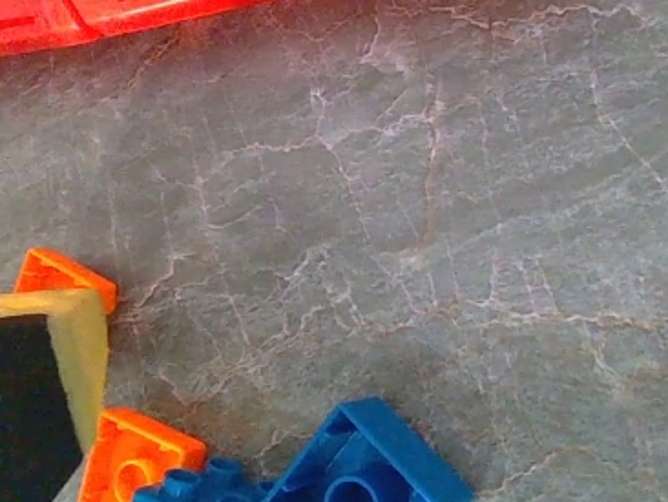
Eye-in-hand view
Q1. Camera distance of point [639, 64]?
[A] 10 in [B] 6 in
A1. [B] 6 in

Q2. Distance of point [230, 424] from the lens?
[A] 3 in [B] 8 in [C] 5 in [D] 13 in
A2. [B] 8 in

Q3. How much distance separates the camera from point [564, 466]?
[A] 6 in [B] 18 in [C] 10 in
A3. [A] 6 in

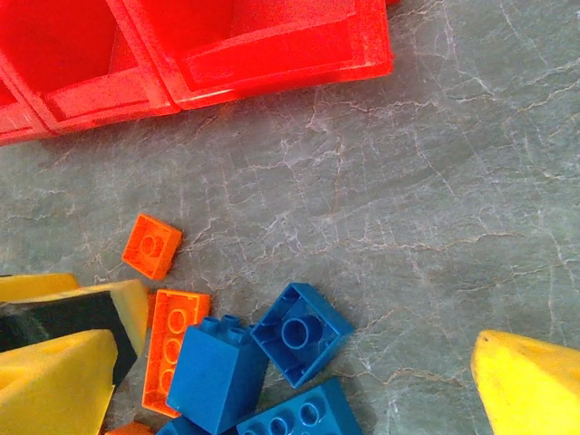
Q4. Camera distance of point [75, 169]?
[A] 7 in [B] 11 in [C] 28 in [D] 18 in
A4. [B] 11 in

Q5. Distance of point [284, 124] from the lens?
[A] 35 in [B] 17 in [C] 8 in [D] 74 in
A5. [C] 8 in

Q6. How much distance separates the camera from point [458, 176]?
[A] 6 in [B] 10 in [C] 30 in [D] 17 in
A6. [A] 6 in

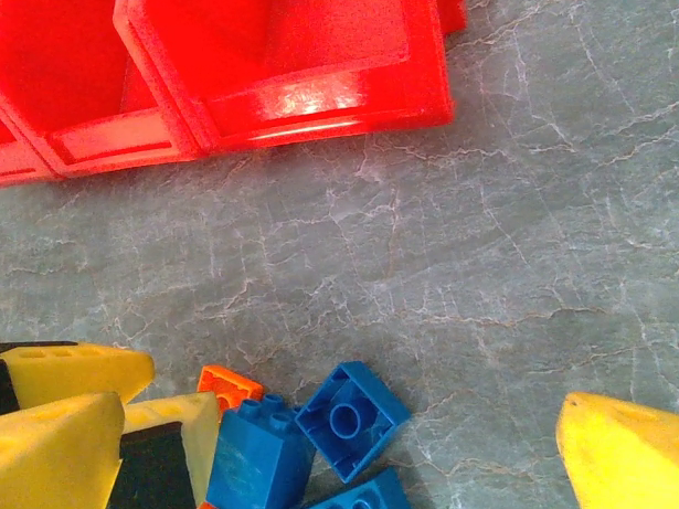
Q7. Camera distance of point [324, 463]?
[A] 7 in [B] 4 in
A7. [A] 7 in

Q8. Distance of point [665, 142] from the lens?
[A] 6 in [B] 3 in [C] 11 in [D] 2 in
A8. [A] 6 in

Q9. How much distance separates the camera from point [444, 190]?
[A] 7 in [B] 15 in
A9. [A] 7 in

